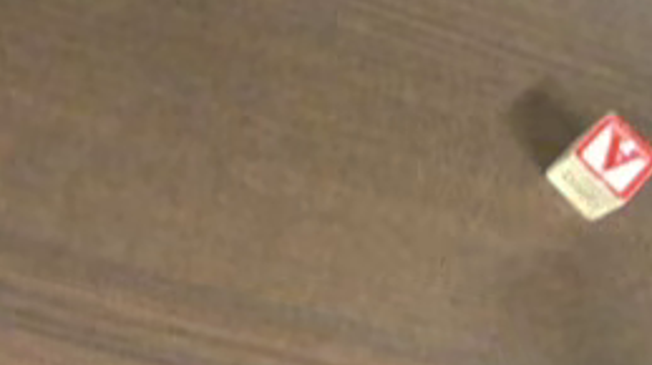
Width of the red-faced cube at [602, 169] greater than 0.029 meters?
yes
Work out how far the red-faced cube at [602, 169] is from the camera's viewpoint. Answer in a sentence.
From the look of it, the red-faced cube at [602, 169] is 0.349 meters from the camera.
